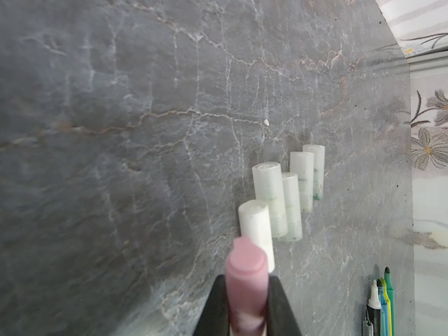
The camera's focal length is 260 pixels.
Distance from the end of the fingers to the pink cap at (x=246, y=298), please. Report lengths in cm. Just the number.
2
